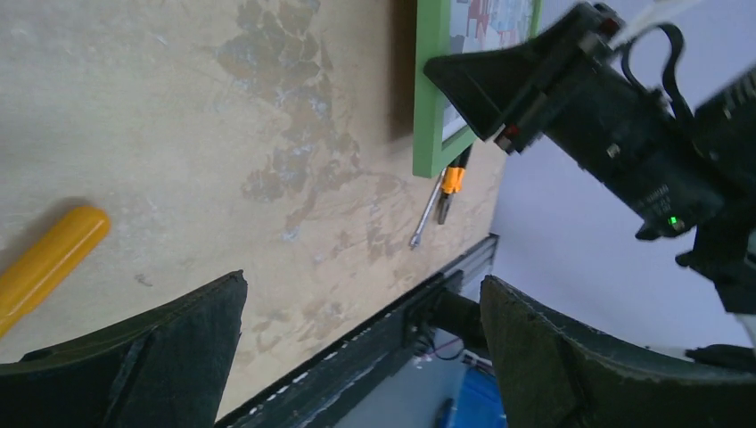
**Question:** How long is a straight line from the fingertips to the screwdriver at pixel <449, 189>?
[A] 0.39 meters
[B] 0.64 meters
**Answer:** A

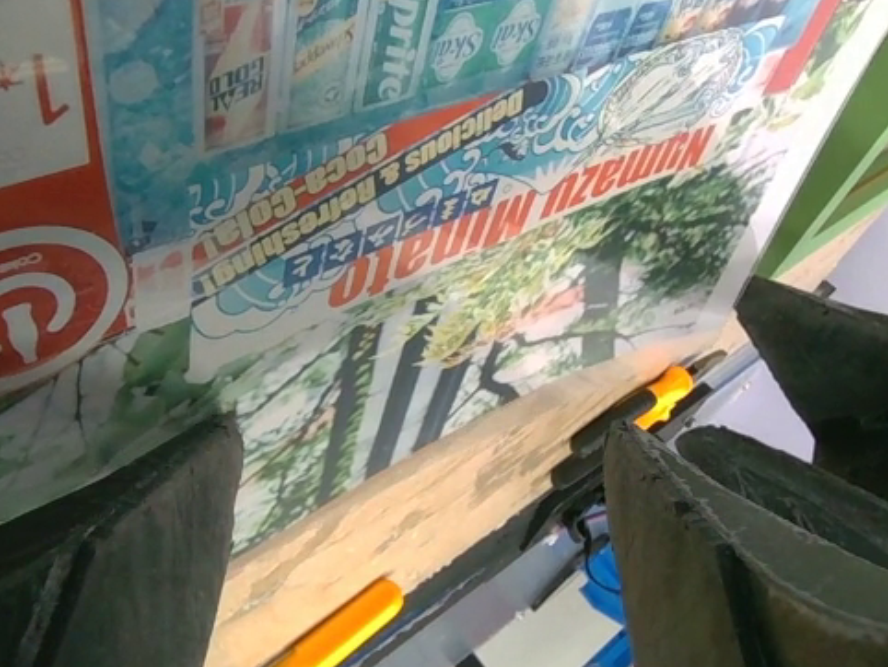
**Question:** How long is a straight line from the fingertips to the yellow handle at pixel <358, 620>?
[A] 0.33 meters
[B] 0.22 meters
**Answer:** B

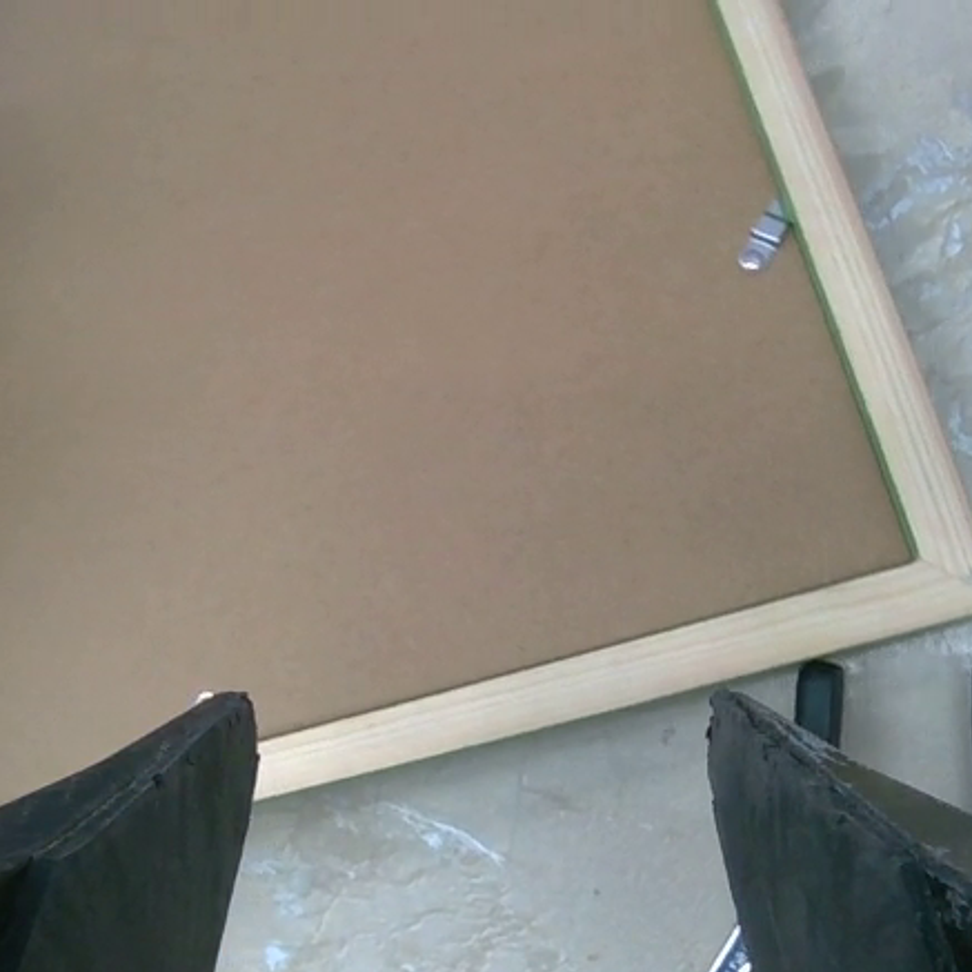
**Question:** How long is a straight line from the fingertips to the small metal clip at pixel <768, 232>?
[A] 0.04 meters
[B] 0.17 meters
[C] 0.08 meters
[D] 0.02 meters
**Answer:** B

